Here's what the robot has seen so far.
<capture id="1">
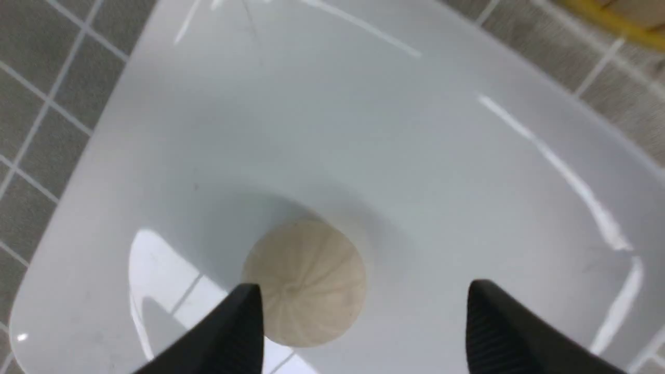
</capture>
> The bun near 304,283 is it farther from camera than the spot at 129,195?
nope
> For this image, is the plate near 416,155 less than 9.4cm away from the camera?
nope
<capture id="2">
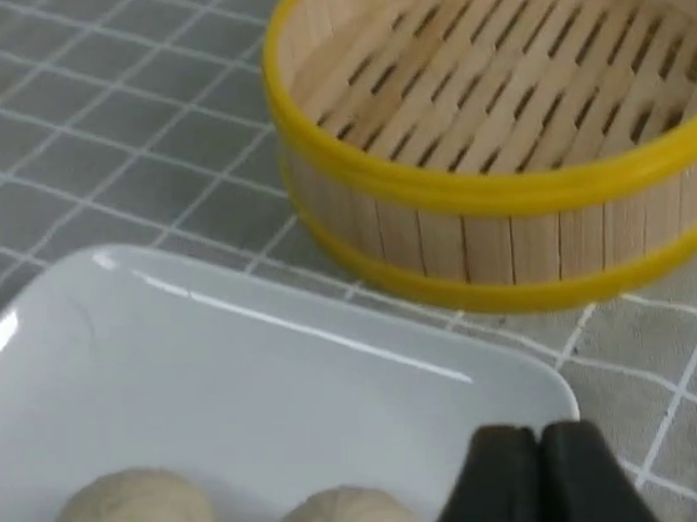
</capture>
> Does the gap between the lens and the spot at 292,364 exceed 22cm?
yep
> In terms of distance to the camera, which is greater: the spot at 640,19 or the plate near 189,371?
the spot at 640,19
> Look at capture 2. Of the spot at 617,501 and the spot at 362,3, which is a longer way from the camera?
the spot at 362,3
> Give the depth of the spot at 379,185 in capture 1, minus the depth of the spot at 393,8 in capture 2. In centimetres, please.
-38.5cm
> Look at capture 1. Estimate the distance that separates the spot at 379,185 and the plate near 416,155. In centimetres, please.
2.0cm
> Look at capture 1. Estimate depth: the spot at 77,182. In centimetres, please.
21.2cm
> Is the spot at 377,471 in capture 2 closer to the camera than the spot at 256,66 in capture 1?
nope
